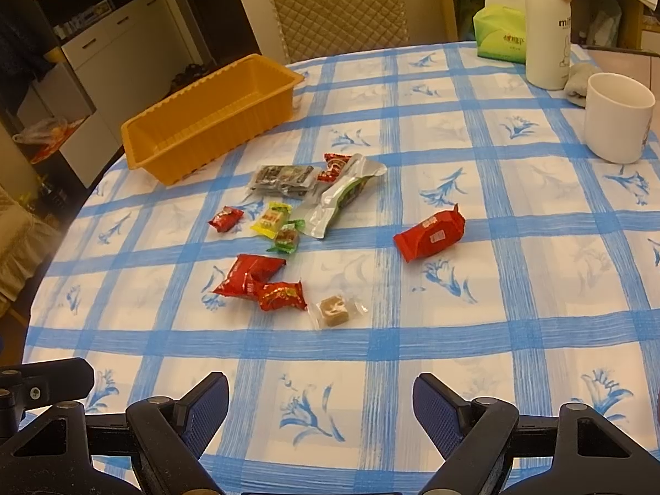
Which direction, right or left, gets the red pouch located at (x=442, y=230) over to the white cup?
right

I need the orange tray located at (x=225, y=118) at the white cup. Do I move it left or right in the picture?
right

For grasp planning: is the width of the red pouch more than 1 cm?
yes

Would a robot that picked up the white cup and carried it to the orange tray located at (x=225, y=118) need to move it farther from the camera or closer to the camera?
farther

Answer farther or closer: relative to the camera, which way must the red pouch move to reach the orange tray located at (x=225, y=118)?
farther

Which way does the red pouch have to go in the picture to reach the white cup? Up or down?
up

